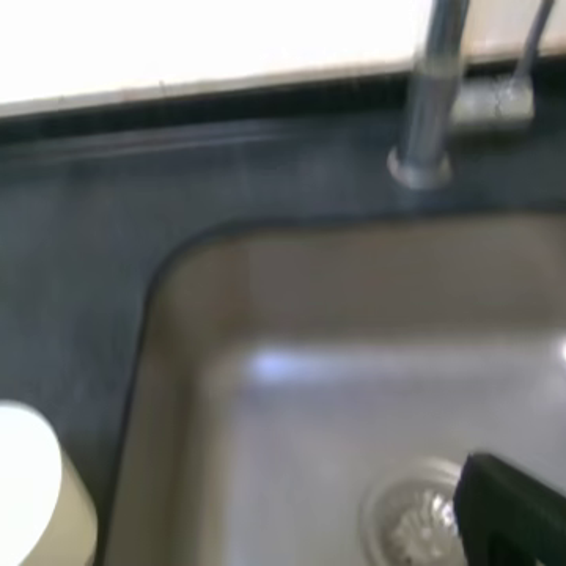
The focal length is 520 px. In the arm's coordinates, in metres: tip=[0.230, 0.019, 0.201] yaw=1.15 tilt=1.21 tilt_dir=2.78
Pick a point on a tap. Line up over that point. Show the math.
Tap: at (452, 104)
Going straight down, the gripper lands: below the picture
Error right in the picture ≈ 0.151 m
Error up in the picture ≈ 0.306 m
Picture right, in the arm's axes = (cos(yaw), sin(yaw)) = (cos(1.15), sin(1.15)) = (0.408, 0.913)
Picture up, in the arm's axes = (-sin(yaw), cos(yaw)) = (-0.913, 0.408)
Move = error right × picture right + error up × picture up = 0.151 × (0.408, 0.913) + 0.306 × (-0.913, 0.408) = (-0.218, 0.263) m
New position = tip + move = (0.230, 0.019) + (-0.218, 0.263) = (0.012, 0.282) m
Distance to move = √((-0.218)² + 0.263²) = 0.342 m
Already lined up (within 0.02 m)? 0.342 ≥ 0.02, so no
